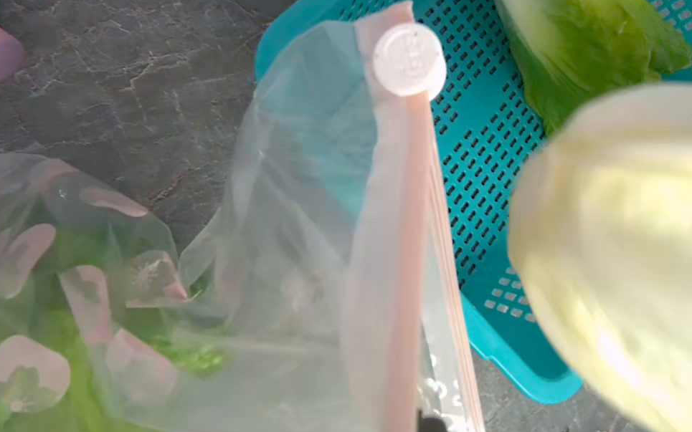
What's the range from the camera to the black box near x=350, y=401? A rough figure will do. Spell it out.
Not in this picture
what depth is the basket cabbage near x=576, y=13 at
A rough figure will do. Spell it out.
Thirteen inches
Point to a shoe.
Not found
